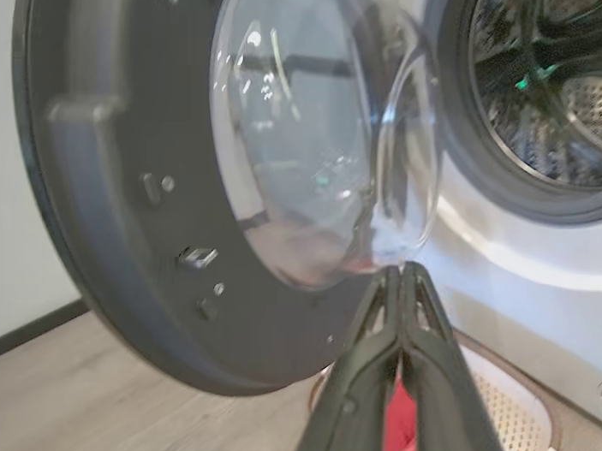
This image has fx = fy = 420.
Which is nearest the camera out of the point at (555, 418) and the point at (87, 10)?
(A) the point at (87, 10) (B) the point at (555, 418)
A
Need the closer of the point at (552, 266) and the point at (209, 295) to the camera.
(A) the point at (552, 266) (B) the point at (209, 295)
B
I need the actual distance from the point at (171, 101) to the point at (103, 108), not the on-screen one.
(A) 2.5 inches (B) 1.4 inches (C) 4.5 inches
B
I'd like to know how much farther the point at (245, 364) is than the point at (103, 108) from where the camera is.
(A) 3.6 inches (B) 5.6 inches
A
How far are the point at (209, 295) and the point at (245, 364) from each other?
(A) 2.6 inches (B) 4.8 inches (C) 1.4 inches (D) 0.7 inches
A
Could you tell me how far apart the point at (555, 418) and the point at (87, 10) really are?
(A) 9.1 inches (B) 20.9 inches (C) 6.0 inches (D) 13.7 inches
B
